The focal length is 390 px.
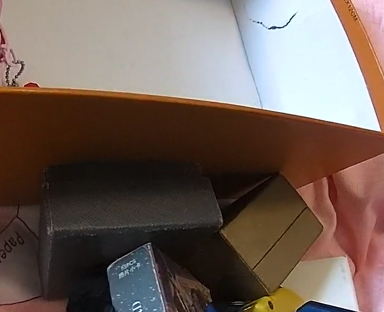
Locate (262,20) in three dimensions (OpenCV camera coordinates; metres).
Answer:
(0.061, -0.118, 0.321)

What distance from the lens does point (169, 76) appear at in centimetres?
28.3

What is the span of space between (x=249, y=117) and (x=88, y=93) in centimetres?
6.2

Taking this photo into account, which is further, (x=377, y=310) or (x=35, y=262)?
(x=377, y=310)

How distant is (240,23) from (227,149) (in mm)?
212

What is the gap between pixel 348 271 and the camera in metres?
0.239

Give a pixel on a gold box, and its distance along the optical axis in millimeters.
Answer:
(268, 230), 201 millimeters

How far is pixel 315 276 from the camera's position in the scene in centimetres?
23.8

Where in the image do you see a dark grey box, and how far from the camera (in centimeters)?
(122,219), 14.6 centimeters

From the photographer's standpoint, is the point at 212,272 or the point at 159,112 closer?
the point at 159,112

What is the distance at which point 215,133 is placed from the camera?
0.155 meters

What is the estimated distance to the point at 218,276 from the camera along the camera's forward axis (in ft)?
0.666

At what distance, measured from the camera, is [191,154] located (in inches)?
6.78

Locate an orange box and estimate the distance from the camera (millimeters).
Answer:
(80, 141), 139 millimeters

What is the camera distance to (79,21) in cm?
26.3

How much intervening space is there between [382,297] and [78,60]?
27.4 cm

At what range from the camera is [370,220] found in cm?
28.9

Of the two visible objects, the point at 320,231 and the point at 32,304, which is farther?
the point at 320,231

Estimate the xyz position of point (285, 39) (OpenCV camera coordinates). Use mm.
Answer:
(75, -95, 300)

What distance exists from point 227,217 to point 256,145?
4.4cm
